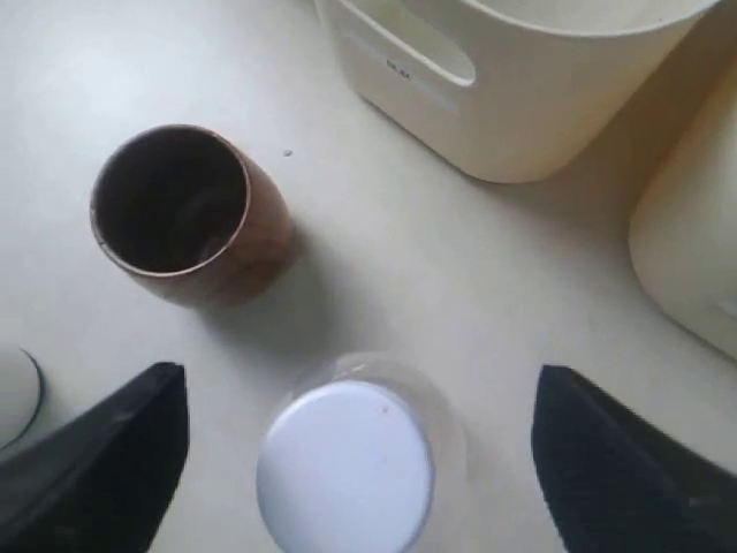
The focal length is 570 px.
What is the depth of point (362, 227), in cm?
29.5
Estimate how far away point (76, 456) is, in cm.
8.0
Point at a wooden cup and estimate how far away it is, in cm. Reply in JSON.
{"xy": [188, 216], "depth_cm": 28.1}
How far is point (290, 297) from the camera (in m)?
0.289
